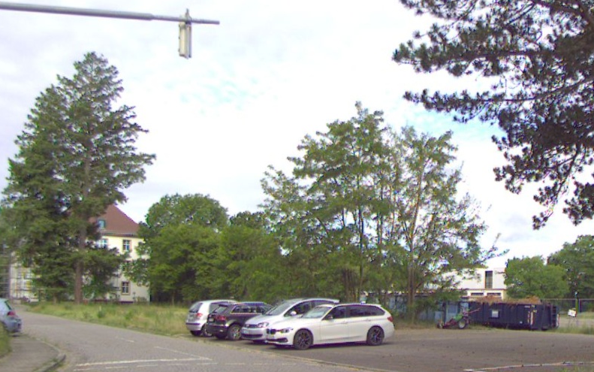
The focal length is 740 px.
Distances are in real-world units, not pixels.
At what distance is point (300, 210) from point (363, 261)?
3.67 meters

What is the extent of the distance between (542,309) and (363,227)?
41.0 feet

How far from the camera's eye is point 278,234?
114 ft

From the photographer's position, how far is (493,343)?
2190 cm

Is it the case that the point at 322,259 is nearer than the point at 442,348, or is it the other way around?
the point at 442,348

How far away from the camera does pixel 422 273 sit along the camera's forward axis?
3513cm

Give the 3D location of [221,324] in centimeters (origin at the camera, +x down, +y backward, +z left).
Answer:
(507, -2814, 289)

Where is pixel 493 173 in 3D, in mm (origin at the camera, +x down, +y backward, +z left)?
(-349, -21048, -5642)

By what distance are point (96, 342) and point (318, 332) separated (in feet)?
22.7

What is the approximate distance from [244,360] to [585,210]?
460 inches

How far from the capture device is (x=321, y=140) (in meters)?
38.1

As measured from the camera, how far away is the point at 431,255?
4058 cm

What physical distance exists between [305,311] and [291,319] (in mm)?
851

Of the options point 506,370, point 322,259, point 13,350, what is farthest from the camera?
point 322,259

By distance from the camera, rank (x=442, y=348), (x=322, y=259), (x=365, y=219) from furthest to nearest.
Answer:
(x=365, y=219), (x=322, y=259), (x=442, y=348)

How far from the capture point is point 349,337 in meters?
25.8

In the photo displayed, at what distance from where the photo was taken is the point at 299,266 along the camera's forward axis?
3484cm

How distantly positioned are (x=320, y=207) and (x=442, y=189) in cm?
704

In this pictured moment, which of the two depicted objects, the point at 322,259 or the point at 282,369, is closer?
the point at 282,369

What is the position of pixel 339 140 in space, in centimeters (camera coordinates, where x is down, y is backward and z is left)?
(-201, -3584, -208)

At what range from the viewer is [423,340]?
916 inches

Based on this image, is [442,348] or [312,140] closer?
[442,348]

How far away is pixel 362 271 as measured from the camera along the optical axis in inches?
1486
